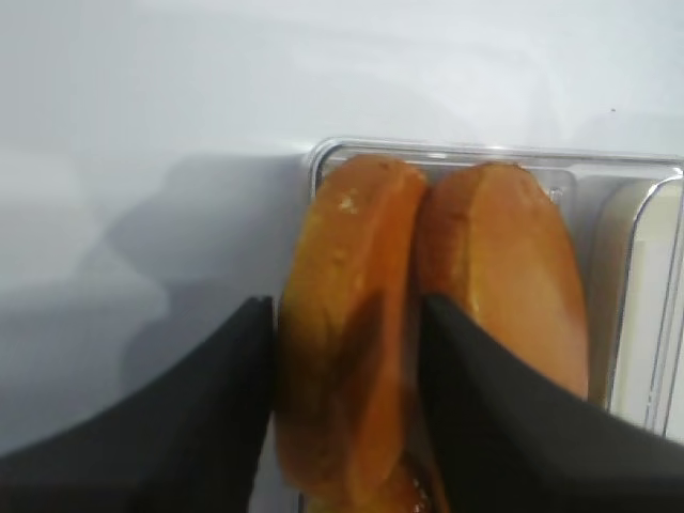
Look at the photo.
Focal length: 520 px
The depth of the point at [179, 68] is 16.8 centimetres.
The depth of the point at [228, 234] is 18.0 centimetres.
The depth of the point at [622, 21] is 21.1 centimetres.
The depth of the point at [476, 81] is 19.8 centimetres.
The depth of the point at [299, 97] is 18.0 centimetres.
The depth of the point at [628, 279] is 23.4 centimetres.
